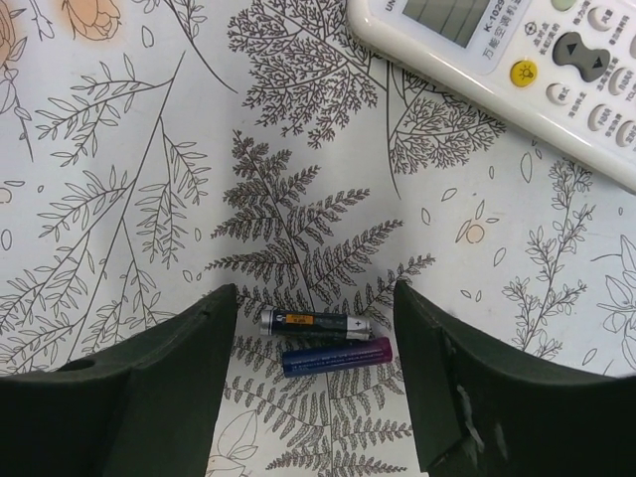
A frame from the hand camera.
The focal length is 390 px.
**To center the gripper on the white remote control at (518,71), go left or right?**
right

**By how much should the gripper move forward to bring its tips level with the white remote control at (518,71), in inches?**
1.5in

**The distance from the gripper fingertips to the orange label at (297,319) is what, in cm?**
1.2cm

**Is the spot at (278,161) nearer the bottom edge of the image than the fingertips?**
no

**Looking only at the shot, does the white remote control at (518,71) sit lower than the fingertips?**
no

